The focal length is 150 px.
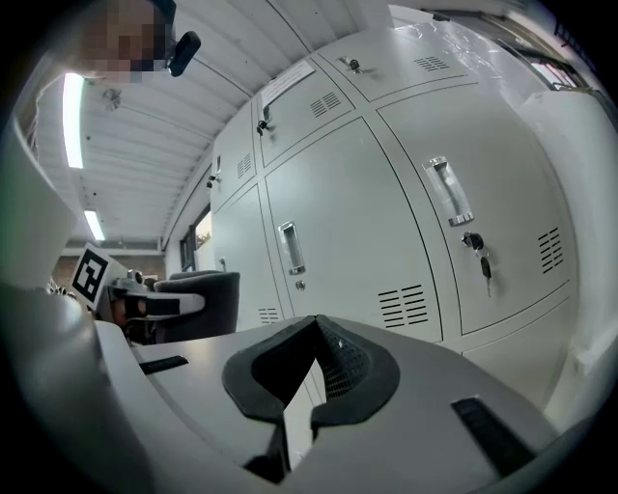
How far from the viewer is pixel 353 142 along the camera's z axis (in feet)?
0.759

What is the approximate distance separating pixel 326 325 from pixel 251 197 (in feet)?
1.215

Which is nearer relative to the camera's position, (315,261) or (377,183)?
(377,183)

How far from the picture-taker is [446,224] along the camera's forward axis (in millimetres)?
161

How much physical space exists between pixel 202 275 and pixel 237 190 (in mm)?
325

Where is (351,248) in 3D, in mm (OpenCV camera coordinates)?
(63, 6, 232)

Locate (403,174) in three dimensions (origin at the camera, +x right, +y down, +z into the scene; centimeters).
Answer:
(14.0, -10.9, 19.2)

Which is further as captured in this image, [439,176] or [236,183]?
[236,183]

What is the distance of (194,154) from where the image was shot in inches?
57.36

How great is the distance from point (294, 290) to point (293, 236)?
0.109 m

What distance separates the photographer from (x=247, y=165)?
0.385m

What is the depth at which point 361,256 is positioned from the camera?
223mm

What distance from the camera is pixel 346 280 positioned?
0.234 metres

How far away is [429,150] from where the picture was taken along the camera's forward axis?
0.169 metres

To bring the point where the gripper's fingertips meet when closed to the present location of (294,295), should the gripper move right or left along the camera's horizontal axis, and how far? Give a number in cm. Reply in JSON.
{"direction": "left", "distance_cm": 3.0}

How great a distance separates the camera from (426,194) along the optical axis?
0.175m

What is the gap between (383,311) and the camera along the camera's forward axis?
201 mm

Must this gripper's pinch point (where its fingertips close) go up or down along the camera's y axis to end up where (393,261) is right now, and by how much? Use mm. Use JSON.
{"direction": "up", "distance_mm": 27}

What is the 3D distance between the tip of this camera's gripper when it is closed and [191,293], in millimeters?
152

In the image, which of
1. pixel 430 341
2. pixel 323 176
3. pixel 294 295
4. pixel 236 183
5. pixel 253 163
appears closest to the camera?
pixel 430 341

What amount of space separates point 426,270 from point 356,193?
16.0cm

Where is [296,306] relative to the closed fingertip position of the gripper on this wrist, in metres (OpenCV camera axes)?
(-0.024, 0.072, 0.175)

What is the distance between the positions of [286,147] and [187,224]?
322.7cm

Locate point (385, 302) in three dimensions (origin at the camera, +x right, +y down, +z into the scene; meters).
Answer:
(0.112, 0.089, 0.201)

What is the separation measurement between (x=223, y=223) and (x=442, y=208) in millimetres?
549

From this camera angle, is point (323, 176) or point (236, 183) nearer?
point (323, 176)

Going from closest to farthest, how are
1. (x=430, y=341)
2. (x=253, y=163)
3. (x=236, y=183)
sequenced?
(x=430, y=341)
(x=253, y=163)
(x=236, y=183)
